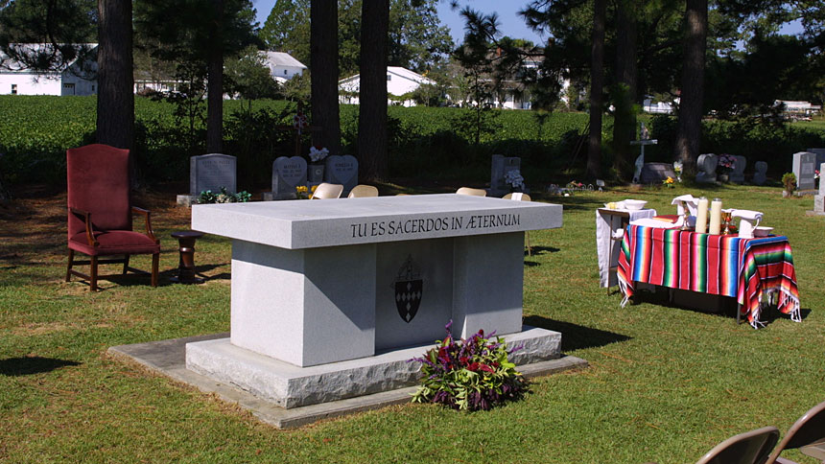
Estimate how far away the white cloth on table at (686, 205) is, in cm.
889.8
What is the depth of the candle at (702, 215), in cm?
847.7
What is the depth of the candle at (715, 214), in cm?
824.2
